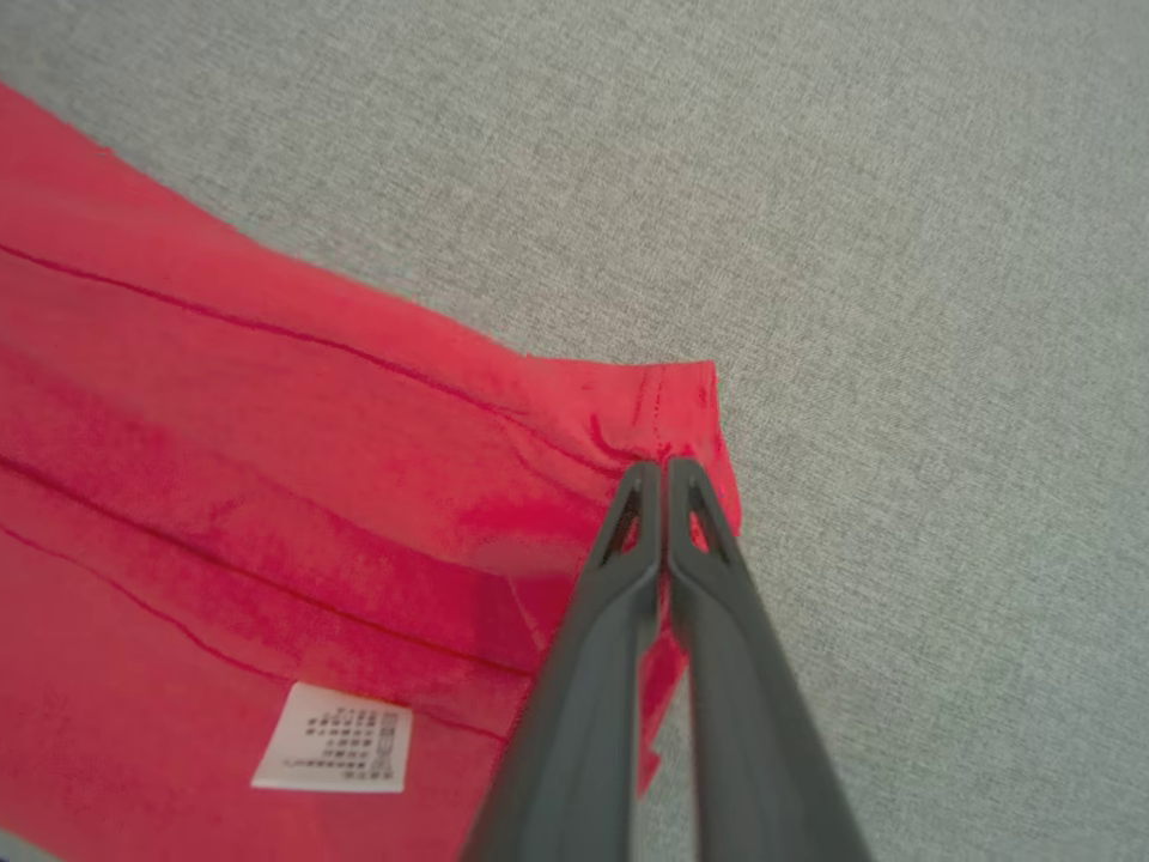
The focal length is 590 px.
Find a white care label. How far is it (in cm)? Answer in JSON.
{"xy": [340, 738], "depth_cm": 12.2}
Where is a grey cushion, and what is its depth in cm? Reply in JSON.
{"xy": [1010, 225], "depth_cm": 19.2}
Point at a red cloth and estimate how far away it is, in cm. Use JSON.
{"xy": [239, 486], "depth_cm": 13.2}
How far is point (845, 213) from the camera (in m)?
0.179
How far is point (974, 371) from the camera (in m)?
0.181
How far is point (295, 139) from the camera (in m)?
0.151
